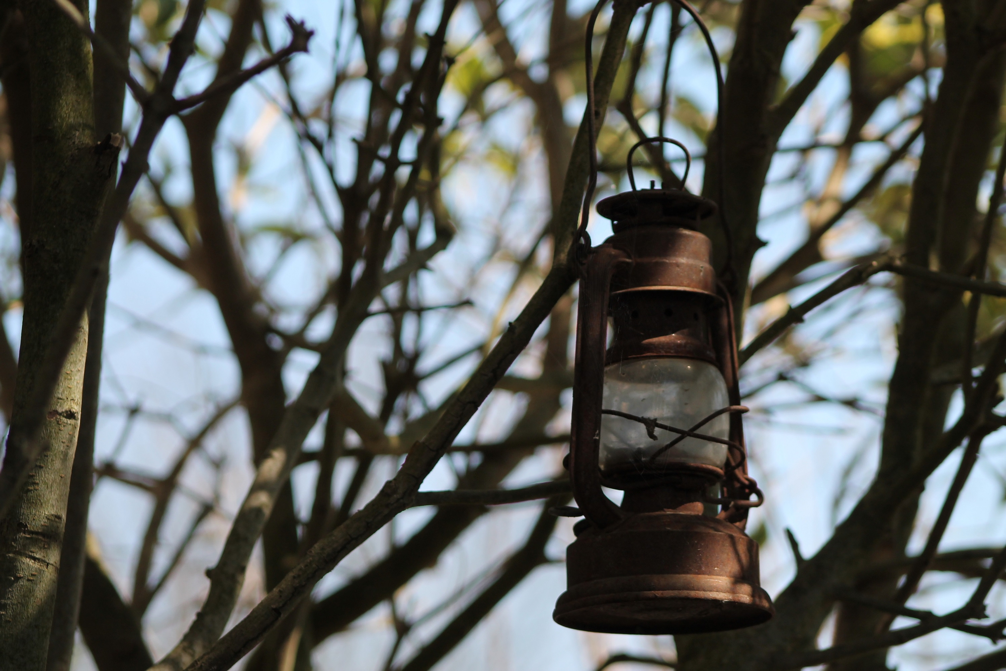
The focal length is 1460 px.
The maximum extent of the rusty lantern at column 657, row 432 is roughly 0.250 meters.
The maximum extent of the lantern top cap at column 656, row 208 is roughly 0.062 meters.
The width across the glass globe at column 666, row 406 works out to 0.068 meters.
